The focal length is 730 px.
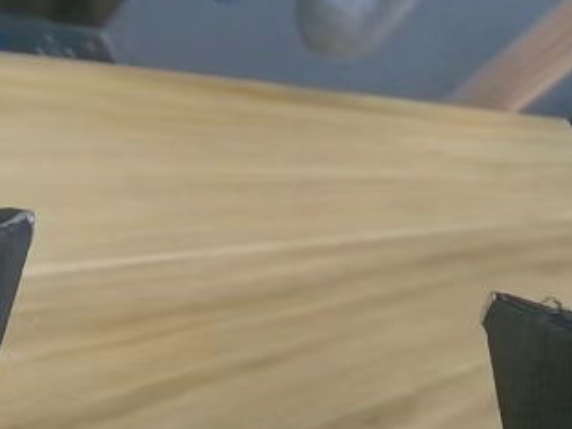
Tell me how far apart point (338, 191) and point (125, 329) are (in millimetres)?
156

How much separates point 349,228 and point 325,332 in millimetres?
71

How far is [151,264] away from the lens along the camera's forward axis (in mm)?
297

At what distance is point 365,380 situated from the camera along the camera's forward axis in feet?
1.031

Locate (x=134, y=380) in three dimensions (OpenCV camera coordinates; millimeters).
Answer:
(-55, 61, 258)

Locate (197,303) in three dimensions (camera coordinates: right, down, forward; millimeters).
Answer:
(-37, 37, 296)

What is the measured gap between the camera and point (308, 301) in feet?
1.074

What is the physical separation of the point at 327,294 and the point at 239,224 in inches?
2.03

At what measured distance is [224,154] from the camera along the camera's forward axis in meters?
0.362

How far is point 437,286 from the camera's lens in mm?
383

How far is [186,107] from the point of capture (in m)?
0.371

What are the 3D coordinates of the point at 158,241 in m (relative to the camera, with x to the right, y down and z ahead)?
(-0.055, 0.012, 0.307)

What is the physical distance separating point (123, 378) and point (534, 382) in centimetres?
18.9

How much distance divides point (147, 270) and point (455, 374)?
15.6cm

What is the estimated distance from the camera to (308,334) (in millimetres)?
314

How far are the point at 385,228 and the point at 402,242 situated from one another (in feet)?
0.038

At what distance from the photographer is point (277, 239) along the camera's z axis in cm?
34.3

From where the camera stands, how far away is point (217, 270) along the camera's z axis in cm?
31.3
